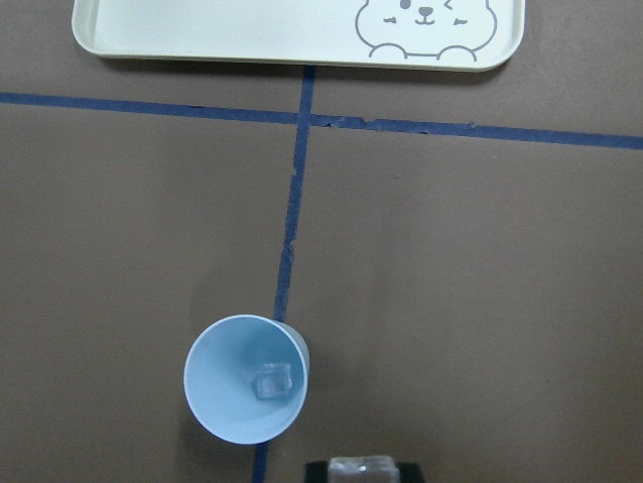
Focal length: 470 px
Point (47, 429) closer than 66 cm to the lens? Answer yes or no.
Yes.
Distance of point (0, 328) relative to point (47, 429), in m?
Close to 0.095 m.
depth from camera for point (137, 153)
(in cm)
Its depth is about 39.9 cm.
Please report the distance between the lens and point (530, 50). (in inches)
It's roughly 14.4 in from the lens.
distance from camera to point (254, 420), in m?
Roughly 0.316 m from the viewpoint.
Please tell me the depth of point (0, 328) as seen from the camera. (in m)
Depth: 0.397 m.
